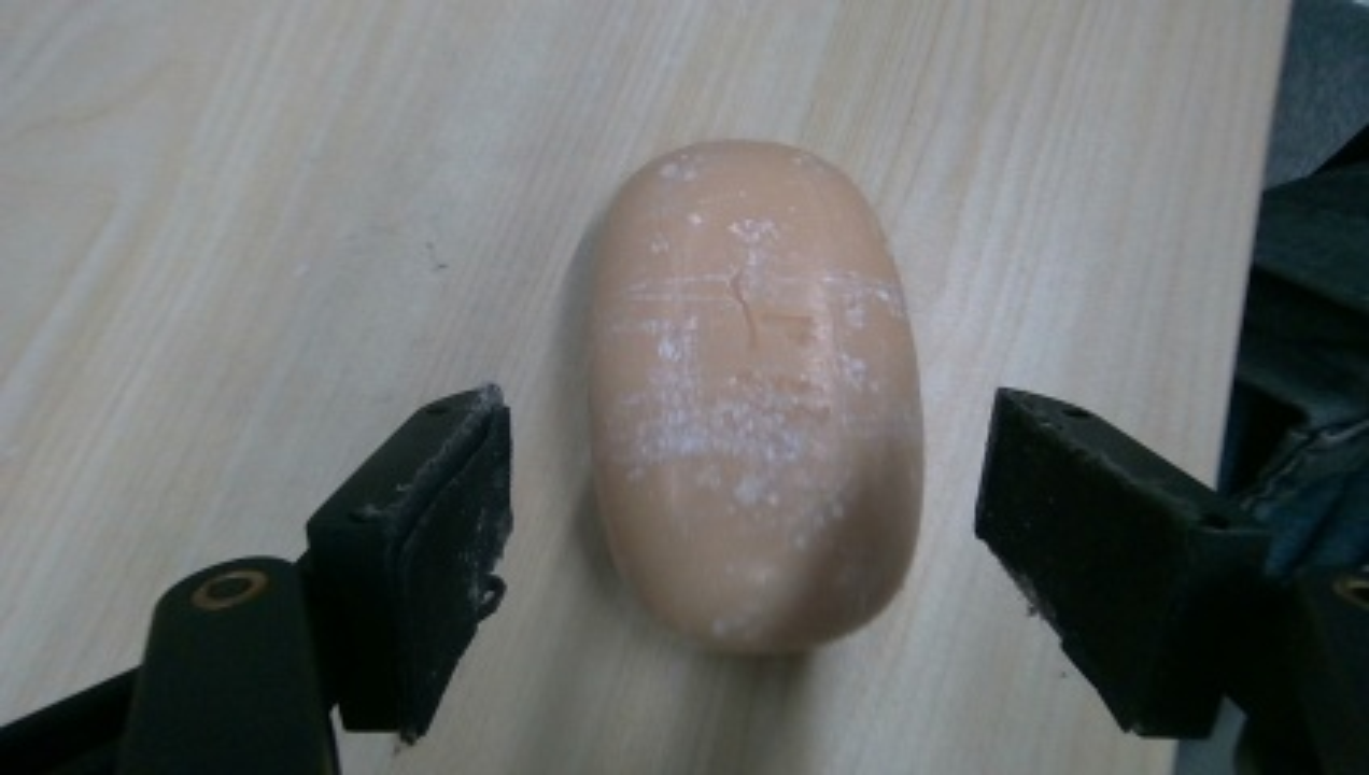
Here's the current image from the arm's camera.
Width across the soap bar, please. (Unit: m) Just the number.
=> 0.057
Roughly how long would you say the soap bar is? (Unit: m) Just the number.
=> 0.089
